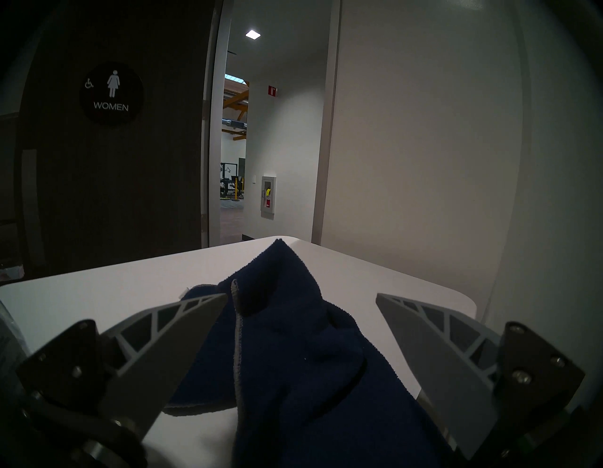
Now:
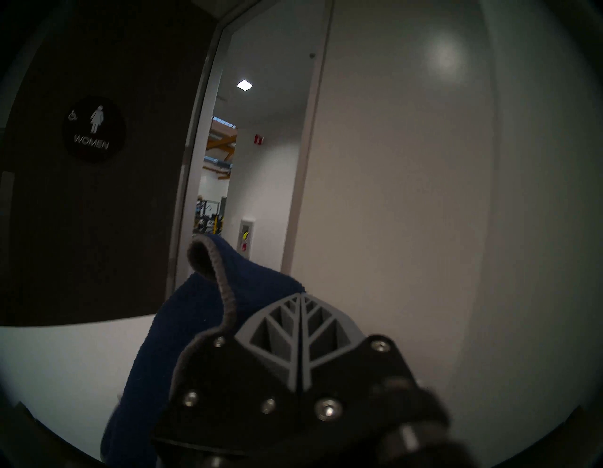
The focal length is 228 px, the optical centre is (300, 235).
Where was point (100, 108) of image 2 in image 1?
[115, 72]
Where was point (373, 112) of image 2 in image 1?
[400, 35]
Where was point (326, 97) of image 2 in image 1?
[349, 25]
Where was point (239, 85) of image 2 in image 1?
[248, 35]
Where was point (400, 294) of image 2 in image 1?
[440, 214]
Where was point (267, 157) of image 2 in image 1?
[283, 109]
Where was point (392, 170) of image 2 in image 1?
[427, 90]
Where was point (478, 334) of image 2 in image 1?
[519, 247]
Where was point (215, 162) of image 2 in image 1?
[228, 123]
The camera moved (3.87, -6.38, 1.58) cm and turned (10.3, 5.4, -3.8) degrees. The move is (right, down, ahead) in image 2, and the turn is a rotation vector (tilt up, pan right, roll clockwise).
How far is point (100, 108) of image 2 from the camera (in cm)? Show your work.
In image 1: (115, 72)
Lens distortion: too large to triangulate
Depth ≈ 82.1 cm
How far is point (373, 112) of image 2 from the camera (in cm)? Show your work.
In image 1: (400, 35)
Lens distortion: too large to triangulate
Depth ≈ 52.9 cm
